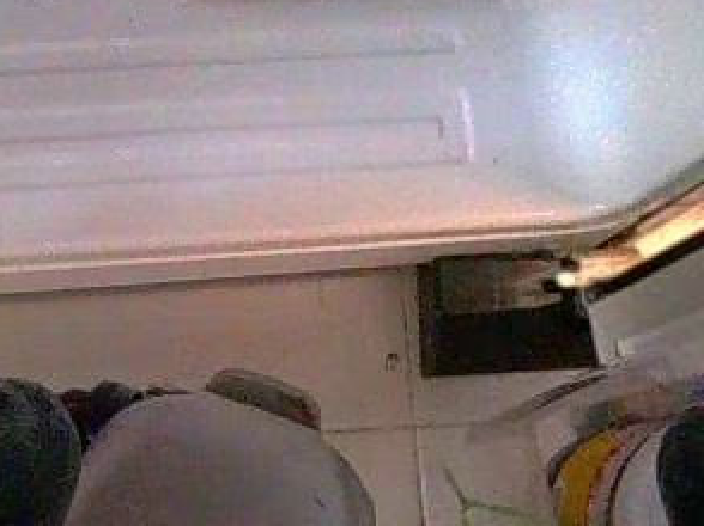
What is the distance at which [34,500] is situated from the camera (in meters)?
0.091

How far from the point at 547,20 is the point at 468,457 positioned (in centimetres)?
24.8

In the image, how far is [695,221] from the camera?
403mm

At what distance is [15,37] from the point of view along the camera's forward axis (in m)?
0.443

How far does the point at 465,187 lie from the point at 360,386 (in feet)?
0.503

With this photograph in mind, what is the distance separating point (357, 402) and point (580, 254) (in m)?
0.153

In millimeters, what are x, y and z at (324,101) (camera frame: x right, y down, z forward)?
(-14, -75, 458)

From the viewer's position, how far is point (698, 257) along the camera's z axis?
0.403m

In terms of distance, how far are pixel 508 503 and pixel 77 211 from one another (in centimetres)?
30.3

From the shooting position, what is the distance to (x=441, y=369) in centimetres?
53.5

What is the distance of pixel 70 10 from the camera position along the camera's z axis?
0.448 metres

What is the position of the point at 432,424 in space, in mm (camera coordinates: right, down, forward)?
(46, 95, 565)

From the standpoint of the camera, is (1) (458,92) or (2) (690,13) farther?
(1) (458,92)

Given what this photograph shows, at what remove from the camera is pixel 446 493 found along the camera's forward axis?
0.564 metres

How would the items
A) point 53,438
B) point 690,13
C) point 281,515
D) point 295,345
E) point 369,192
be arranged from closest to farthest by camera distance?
point 53,438
point 281,515
point 690,13
point 369,192
point 295,345

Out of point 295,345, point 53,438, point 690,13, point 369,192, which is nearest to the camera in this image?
point 53,438

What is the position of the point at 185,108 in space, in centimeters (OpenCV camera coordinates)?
(-7.8, -7.1, 44.8)

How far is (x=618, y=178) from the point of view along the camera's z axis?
45.4cm

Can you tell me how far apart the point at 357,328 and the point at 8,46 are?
24.1 cm

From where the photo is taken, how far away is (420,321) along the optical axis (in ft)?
1.787

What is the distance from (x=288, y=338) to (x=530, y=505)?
0.173 metres

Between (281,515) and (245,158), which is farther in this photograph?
(245,158)

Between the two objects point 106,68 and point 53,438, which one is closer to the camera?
point 53,438
